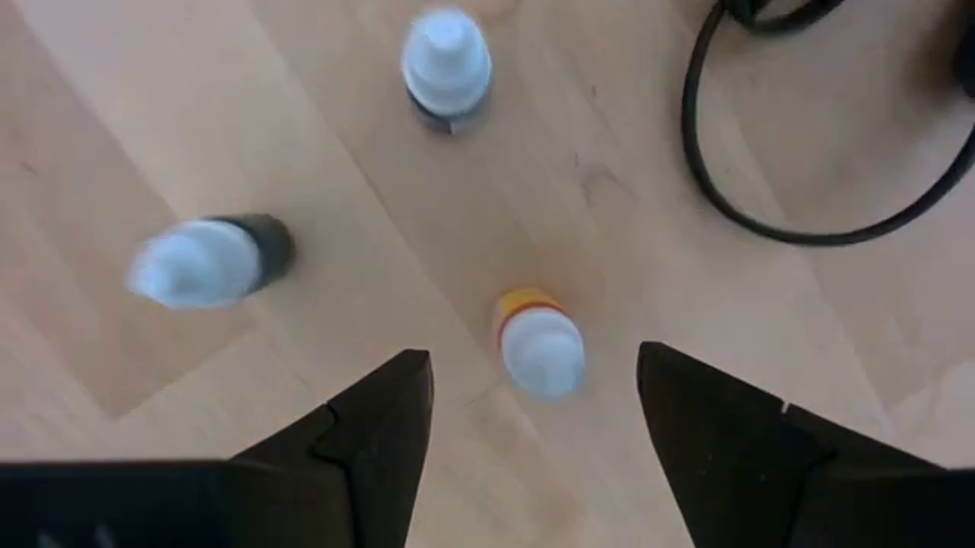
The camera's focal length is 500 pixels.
which way does the bottle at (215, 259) need to move to get to the white cap at (445, 50)? left or right?

right

Hey, in this wrist-cam shot, is the bottle down or up from the white cap at (445, 50)?

down

